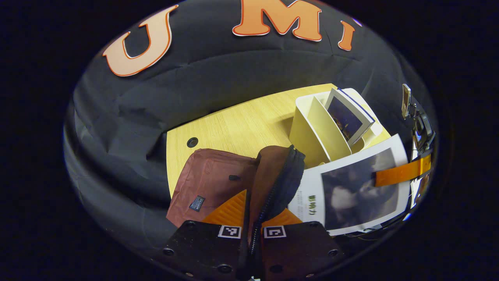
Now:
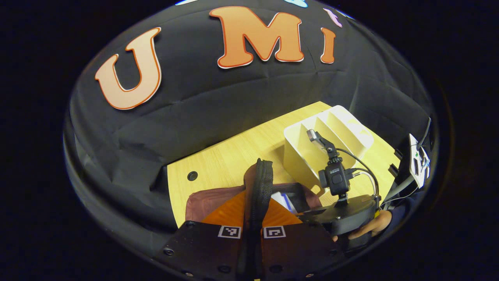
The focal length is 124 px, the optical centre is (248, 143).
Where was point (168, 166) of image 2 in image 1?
[168, 132]
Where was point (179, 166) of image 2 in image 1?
[180, 132]
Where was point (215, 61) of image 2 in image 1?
[230, 28]
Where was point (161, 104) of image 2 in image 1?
[167, 66]
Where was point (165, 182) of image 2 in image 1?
[163, 150]
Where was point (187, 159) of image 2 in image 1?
[188, 125]
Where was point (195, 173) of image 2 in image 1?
[195, 139]
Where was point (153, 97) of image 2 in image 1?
[159, 61]
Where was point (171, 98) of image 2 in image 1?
[178, 61]
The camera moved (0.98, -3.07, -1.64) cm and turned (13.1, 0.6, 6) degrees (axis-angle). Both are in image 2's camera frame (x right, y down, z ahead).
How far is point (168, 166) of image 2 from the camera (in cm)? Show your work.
Same point in image 1: (168, 132)
Lens distortion: too large to triangulate
Depth by eye ≈ 55.7 cm
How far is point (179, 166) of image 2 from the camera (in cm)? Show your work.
Same point in image 1: (180, 132)
Lens distortion: too large to triangulate
Depth by eye ≈ 55.2 cm
